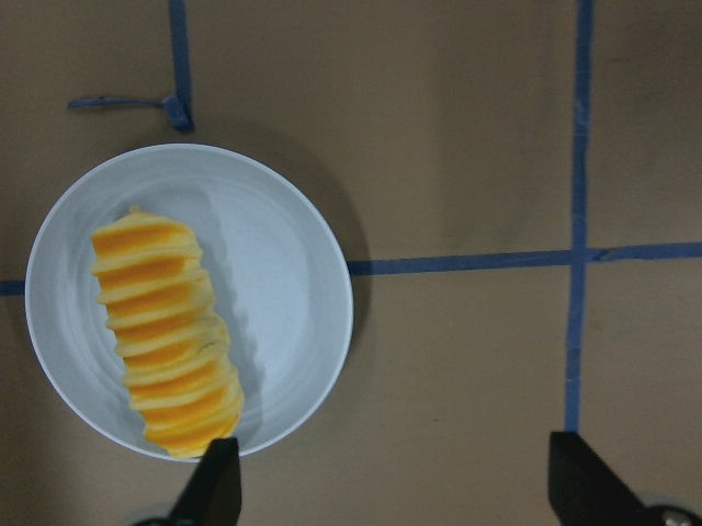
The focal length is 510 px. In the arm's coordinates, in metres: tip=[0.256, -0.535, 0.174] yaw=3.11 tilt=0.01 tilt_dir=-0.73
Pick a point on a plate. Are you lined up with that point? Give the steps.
Plate: at (274, 262)
Where the gripper would land: (374, 322)
Error right in the image: about -0.063 m
Error up in the image: about 0.042 m
Image right, in the arm's axes = (cos(yaw), sin(yaw)) = (cos(3.11), sin(3.11)) = (-1.000, 0.032)
Image up, in the arm's axes = (-sin(yaw), cos(yaw)) = (-0.032, -1.000)
Move = error right * image right + error up * image up = -0.063 * (-1.000, 0.032) + 0.042 * (-0.032, -1.000) = (0.062, -0.044) m
Goal = tip + move = (0.256, -0.535) + (0.062, -0.044) = (0.318, -0.579) m
Length of the move = sqrt(0.062^2 + (-0.044)^2) = 0.076 m
Lined up (within 0.02 m)? 0.076 >= 0.02, so no
